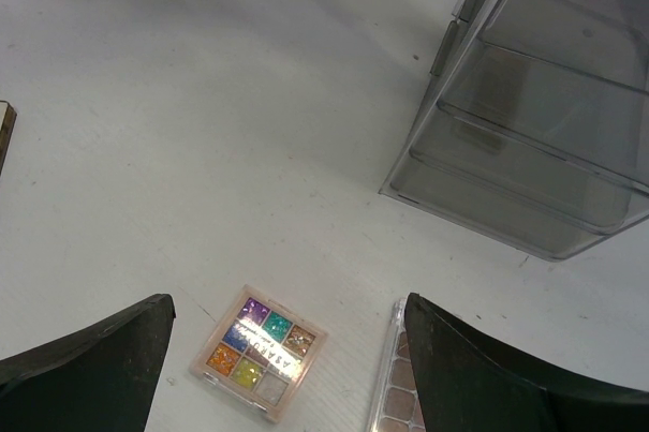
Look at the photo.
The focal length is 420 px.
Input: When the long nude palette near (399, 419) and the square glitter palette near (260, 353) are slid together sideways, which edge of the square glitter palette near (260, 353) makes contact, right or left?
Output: Right.
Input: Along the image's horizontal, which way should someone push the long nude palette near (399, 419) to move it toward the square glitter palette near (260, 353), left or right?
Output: Left.
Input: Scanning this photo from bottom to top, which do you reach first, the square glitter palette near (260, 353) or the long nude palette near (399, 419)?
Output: The long nude palette.
